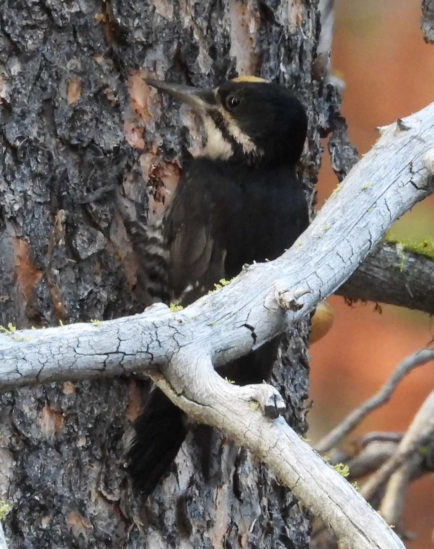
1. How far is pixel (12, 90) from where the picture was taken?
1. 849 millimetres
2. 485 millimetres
2
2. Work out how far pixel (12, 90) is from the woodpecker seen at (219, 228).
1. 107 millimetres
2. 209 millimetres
1
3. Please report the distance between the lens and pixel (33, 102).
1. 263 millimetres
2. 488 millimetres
2
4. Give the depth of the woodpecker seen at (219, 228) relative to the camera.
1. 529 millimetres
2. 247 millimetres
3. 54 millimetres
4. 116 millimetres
1
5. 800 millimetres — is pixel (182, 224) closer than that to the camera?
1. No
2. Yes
2
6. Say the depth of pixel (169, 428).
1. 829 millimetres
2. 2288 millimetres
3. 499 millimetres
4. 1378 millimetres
3
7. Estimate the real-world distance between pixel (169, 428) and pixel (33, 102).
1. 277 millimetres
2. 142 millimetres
2
